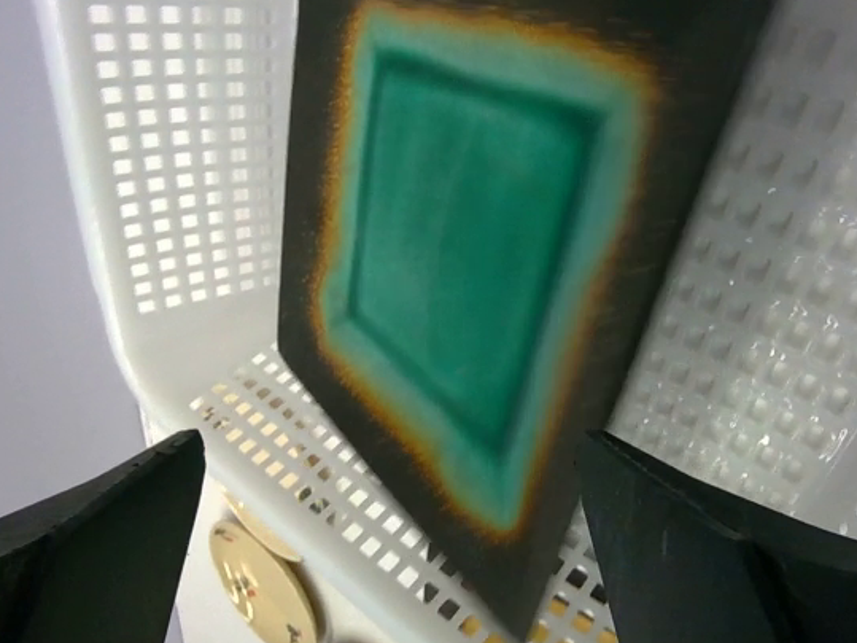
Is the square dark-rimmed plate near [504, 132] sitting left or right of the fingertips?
Right

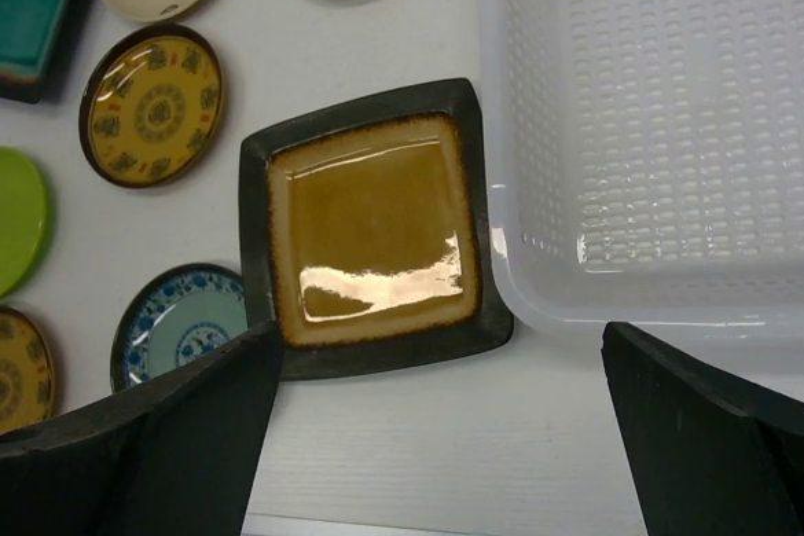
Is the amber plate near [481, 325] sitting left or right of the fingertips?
Right

